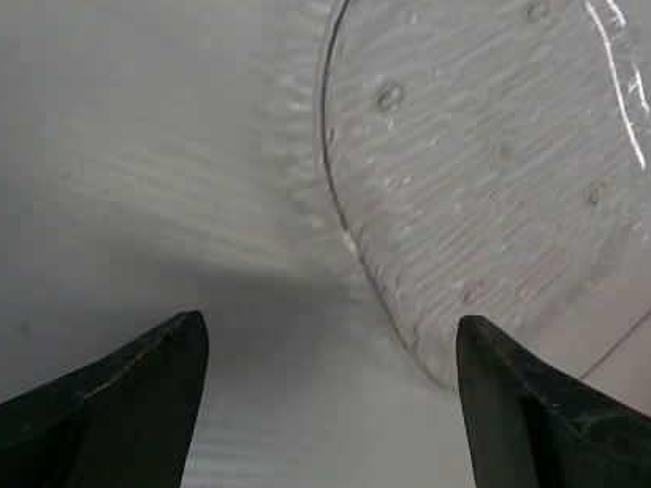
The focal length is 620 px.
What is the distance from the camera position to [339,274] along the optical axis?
0.549ft

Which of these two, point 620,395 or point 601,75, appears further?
point 620,395

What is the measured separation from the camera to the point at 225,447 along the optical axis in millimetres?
156

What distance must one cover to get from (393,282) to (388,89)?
53 millimetres

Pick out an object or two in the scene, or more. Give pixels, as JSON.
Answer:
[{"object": "glass plate", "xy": [515, 111]}]

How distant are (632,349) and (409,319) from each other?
10.7 cm

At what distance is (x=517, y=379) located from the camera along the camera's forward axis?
98 millimetres

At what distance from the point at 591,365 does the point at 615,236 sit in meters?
0.047

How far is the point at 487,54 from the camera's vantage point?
0.601 ft

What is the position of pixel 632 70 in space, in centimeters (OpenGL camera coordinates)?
(10.8, 6.1, -21.4)

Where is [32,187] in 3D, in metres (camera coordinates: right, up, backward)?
(-0.061, 0.012, -0.131)

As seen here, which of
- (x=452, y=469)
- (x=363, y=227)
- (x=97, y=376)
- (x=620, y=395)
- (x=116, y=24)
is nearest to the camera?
(x=97, y=376)

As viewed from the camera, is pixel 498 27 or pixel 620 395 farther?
pixel 620 395

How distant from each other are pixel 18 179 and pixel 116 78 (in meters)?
0.030

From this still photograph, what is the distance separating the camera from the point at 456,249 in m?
0.183

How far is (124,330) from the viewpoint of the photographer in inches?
5.57

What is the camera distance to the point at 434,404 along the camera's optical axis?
187mm

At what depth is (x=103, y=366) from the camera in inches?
4.22
